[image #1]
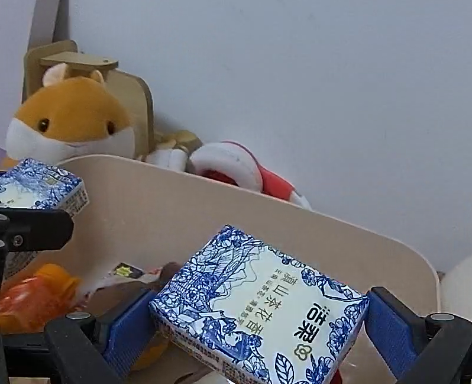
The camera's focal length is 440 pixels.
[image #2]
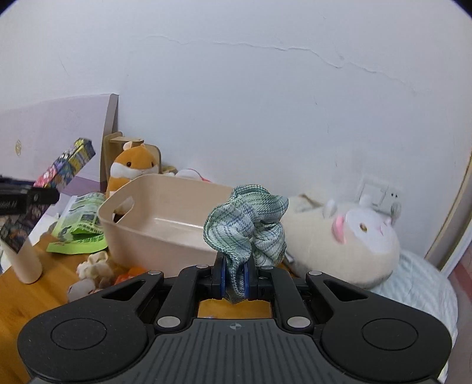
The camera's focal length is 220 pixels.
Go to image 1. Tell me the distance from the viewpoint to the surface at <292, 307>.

Its depth is about 131 mm.

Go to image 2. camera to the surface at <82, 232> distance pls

Its depth is about 396 mm.

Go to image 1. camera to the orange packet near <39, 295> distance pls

Its depth is about 281 mm.

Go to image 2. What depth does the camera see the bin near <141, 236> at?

I'd say 292 mm.

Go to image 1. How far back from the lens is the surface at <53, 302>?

About 286 mm.

